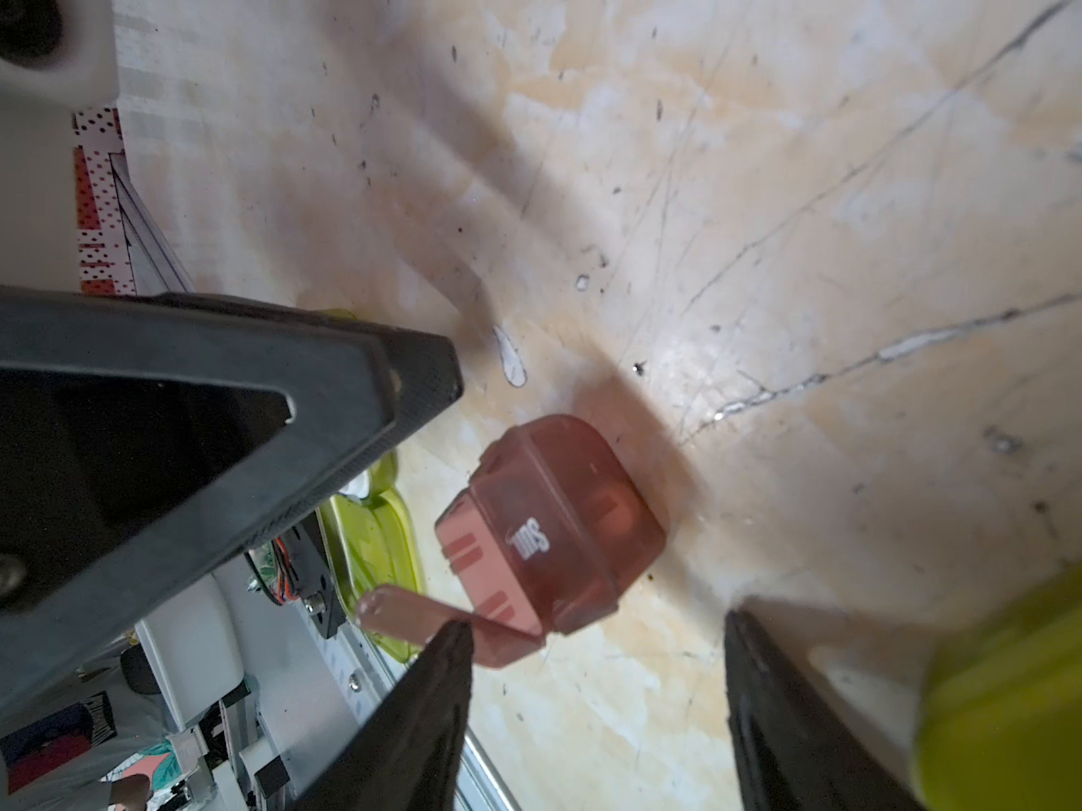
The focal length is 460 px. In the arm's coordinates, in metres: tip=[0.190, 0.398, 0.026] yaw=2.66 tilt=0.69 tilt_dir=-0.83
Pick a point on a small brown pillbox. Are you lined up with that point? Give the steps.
Small brown pillbox: at (550, 519)
Where the gripper would land if it went straight down: (649, 602)
Offset right in the picture ~ -0.010 m
Offset up in the picture ~ 0.028 m
Picture right, in the arm's axes = (cos(yaw), sin(yaw)) = (cos(2.66), sin(2.66)) = (-0.886, 0.463)
Picture up, in the arm's axes = (-sin(yaw), cos(yaw)) = (-0.463, -0.886)
Move = offset right * picture right + offset up * picture up = -0.010 * (-0.886, 0.463) + 0.028 * (-0.463, -0.886) = (-0.004, -0.029) m
Target = tip + move = (0.190, 0.398) + (-0.004, -0.029) = (0.186, 0.369) m
Length of the move = sqrt((-0.004)**2 + (-0.029)**2) = 0.029 m
Lined up (within 0.02 m)? 0.029 >= 0.02, so no
